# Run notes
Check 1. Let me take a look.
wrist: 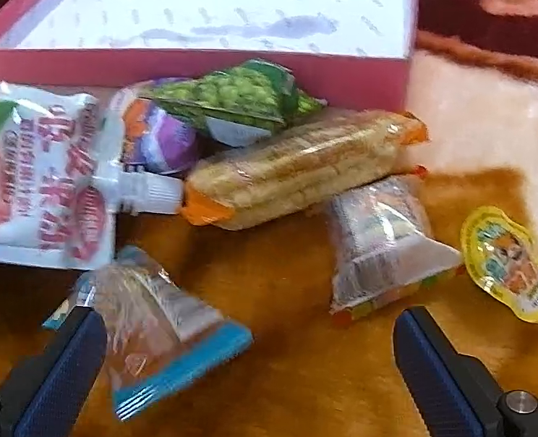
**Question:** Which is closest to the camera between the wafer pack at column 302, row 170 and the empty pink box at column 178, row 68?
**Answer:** The wafer pack.

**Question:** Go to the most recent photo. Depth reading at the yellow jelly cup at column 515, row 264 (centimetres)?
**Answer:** 13.5 centimetres.

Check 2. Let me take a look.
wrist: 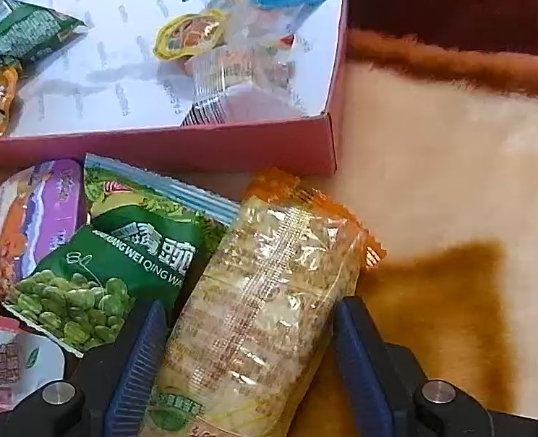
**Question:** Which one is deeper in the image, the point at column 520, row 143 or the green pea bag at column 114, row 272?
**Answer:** The point at column 520, row 143.

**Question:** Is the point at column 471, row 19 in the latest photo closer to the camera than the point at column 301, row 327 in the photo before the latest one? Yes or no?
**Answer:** No.

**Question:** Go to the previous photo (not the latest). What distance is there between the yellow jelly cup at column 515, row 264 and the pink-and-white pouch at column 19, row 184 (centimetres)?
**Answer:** 17.7 centimetres.

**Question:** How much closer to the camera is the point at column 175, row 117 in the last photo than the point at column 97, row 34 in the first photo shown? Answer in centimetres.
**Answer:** 8.7 centimetres.

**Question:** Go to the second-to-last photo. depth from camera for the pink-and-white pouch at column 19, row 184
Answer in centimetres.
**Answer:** 14.3 centimetres.

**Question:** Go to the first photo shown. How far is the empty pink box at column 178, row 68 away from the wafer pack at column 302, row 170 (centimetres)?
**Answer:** 9.7 centimetres.

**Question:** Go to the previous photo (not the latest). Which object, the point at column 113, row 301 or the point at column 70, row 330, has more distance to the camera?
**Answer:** The point at column 113, row 301.

